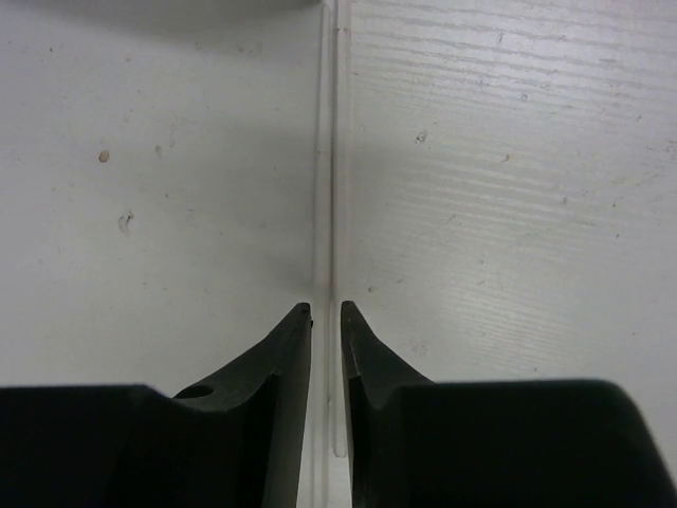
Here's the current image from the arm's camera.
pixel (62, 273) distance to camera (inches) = 8
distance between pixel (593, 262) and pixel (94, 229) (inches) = 8
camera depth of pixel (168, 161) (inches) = 7
